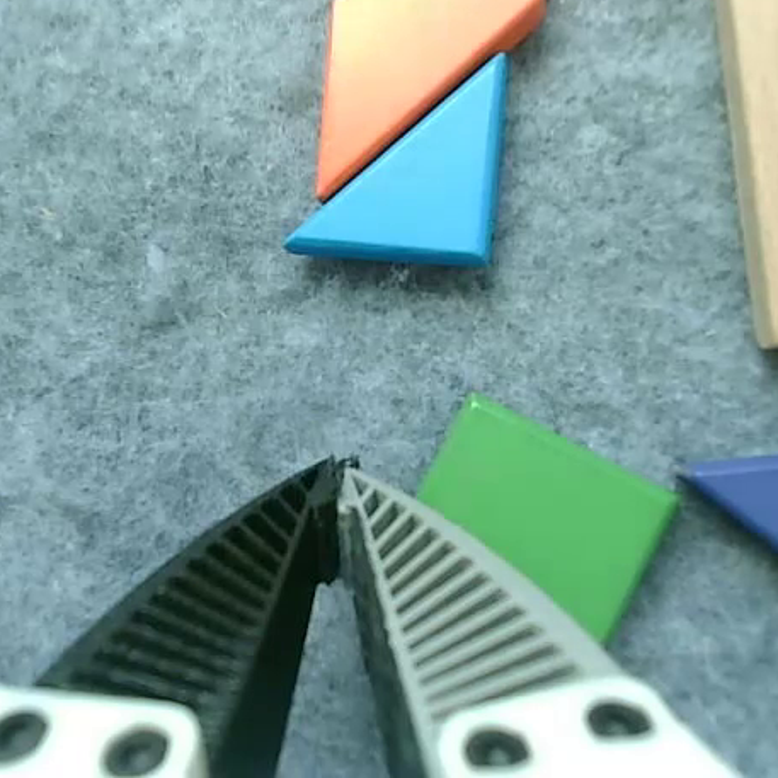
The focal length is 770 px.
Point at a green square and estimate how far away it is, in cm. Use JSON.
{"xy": [550, 513], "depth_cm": 11.9}
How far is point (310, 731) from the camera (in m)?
0.133
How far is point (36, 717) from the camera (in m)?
0.073
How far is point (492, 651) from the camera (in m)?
0.086
